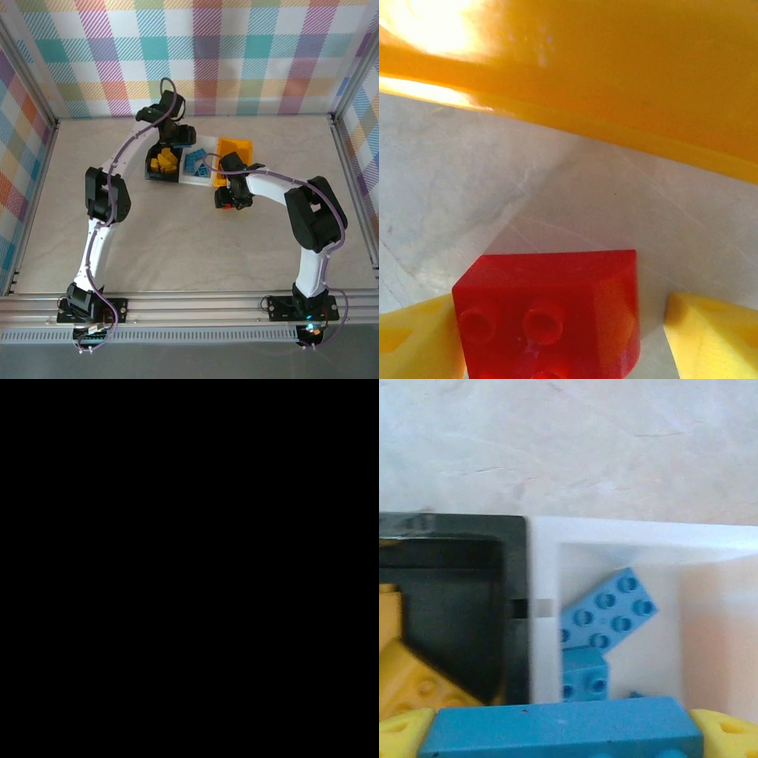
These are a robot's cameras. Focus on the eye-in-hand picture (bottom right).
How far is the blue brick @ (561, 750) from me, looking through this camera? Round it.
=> 7 centimeters
